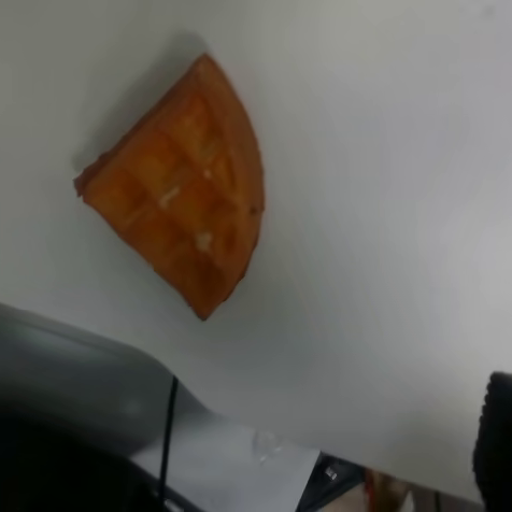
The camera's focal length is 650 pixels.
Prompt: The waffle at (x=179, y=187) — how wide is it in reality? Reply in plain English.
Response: About 6.9 cm, judging by the image.

